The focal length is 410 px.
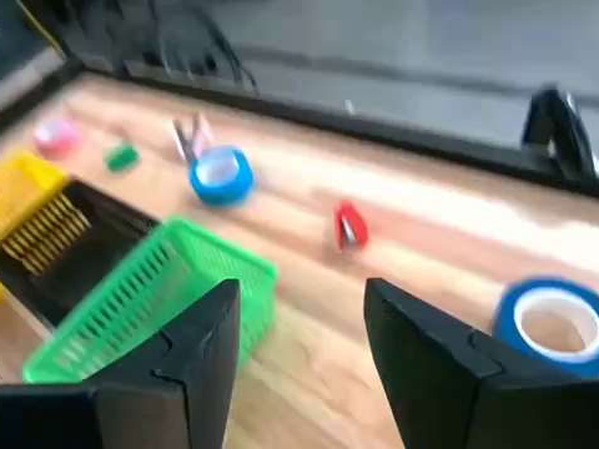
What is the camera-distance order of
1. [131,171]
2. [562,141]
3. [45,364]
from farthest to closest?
[131,171], [562,141], [45,364]

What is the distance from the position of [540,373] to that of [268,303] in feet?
0.70

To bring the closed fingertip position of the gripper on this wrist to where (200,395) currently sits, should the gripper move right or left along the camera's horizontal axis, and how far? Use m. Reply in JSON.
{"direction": "left", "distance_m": 0.018}

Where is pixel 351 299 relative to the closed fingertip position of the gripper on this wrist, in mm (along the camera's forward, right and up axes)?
(194, 36, -37)

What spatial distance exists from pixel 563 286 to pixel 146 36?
2.22 m

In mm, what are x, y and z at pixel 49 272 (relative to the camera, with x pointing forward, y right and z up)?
(373, -244, -47)

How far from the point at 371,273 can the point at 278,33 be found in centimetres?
261.5

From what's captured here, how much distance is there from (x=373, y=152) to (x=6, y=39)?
3.24m

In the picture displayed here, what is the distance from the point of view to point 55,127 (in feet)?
1.72

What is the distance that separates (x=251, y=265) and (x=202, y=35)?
1.94 m

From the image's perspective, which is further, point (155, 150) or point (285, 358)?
point (155, 150)

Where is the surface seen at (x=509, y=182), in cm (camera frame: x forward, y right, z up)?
(34.1, 17.0, 3.4)

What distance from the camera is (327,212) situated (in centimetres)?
36.1

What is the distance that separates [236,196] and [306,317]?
0.14m

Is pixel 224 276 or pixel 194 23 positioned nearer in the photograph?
pixel 224 276

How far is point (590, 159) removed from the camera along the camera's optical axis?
0.985 ft

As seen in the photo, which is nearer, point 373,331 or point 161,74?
point 373,331

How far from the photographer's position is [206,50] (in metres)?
1.86

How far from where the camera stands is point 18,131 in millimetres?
590

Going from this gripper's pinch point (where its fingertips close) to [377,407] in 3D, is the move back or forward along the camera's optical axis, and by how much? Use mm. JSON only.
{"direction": "forward", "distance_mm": 145}

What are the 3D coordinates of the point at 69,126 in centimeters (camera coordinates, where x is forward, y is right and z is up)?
(53.1, -31.8, 13.5)

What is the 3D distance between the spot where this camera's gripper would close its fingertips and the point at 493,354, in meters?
0.05

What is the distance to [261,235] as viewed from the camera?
360mm

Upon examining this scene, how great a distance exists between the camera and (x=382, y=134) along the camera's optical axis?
39.1 cm

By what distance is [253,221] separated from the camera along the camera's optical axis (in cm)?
37.3

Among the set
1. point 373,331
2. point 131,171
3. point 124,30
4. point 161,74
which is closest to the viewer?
point 373,331

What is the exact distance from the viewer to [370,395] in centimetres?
25.9
